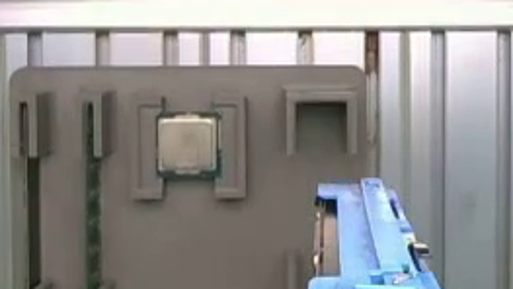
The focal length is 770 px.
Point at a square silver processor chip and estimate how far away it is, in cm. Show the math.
Position in the image: (186, 135)
Edge pixels: (188, 114), (188, 176)
Size in the image = 176 - 114 = 62 px
Actual size ≈ 3.6 cm
Distance = focal length · actual size / size in the image = 770 · 3.6 / 62 = 44.7 cm
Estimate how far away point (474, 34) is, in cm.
46.5
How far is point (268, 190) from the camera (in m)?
0.450
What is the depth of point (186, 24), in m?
0.456
